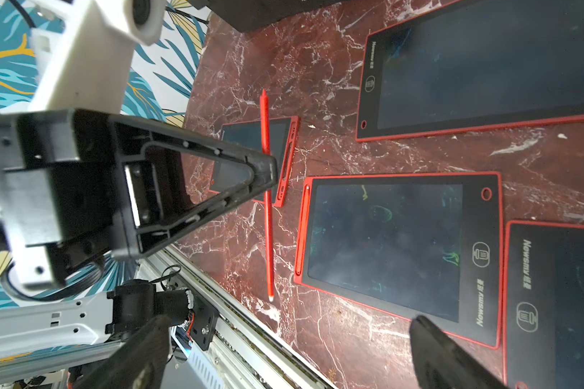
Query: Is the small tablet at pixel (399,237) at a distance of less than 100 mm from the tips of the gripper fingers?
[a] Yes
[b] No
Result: b
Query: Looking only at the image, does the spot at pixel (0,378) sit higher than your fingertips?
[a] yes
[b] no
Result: b
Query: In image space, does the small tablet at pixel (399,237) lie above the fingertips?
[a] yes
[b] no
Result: a
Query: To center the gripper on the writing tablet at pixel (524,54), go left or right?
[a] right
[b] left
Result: a
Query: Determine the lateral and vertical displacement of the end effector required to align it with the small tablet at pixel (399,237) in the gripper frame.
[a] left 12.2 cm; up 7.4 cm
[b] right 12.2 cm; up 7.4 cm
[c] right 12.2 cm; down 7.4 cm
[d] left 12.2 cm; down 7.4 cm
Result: c
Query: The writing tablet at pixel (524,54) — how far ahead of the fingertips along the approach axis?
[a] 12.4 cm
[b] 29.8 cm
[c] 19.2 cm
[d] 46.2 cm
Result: c
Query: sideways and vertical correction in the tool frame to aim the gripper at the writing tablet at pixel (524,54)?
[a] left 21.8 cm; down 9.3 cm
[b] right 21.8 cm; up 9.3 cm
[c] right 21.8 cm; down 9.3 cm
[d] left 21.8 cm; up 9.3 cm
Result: b
